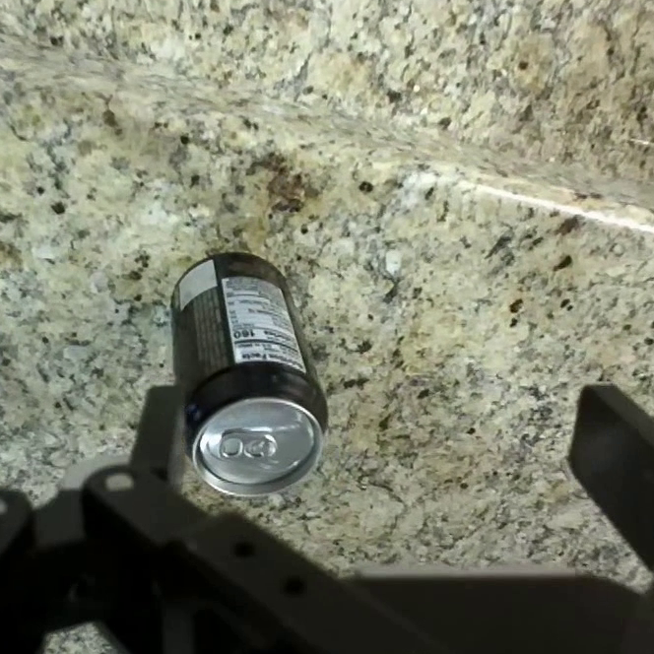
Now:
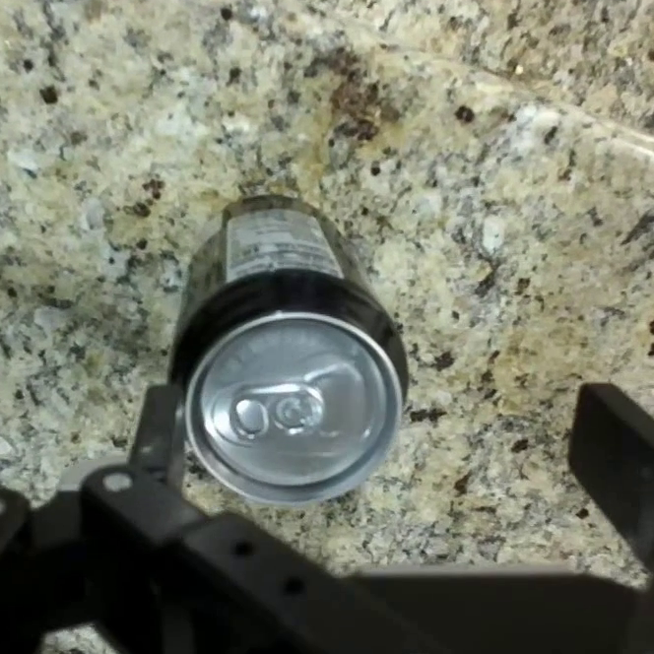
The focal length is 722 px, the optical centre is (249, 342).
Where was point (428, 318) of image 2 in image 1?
[351, 321]
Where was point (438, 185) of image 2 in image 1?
[351, 235]
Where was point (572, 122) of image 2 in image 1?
[444, 182]
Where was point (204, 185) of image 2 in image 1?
[179, 254]
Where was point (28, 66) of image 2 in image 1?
[40, 191]
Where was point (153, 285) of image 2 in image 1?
[148, 323]
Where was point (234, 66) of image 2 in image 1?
[194, 174]
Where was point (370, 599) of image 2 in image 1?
on the gripper
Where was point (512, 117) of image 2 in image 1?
[401, 185]
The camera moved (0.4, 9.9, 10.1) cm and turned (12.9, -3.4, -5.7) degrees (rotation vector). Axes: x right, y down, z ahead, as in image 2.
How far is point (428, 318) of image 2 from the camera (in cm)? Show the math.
In image 1: (351, 321)
Lens distortion: small
With the camera's turn undone = (351, 321) rotated by (-12.9, 3.4, 5.7) degrees = (391, 499)
Parallax in y = 499 - 318 = 181 px
Pixels from centre = 499 - 342 = 157 px
Depth = (focal length * move down - pixels from centre * move ahead) / parallax = (722 * 9.9 - 157 * 10.1) / 181 = (7147.8 - 1585.7) / 181 = 5562.1 / 181 = 30.7 cm
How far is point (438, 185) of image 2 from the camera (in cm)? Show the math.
In image 1: (351, 235)
Lens distortion: small
With the camera's turn undone = (351, 235) rotated by (-12.9, 3.4, 5.7) degrees = (397, 411)
Parallax in y = 411 - 185 = 226 px
Pixels from centre = 411 - 342 = 69 px
Depth = (focal length * move down - pixels from centre * move ahead) / parallax = (722 * 9.9 - 69 * 10.1) / 226 = (7147.8 - 696.9) / 226 = 6450.9 / 226 = 28.5 cm
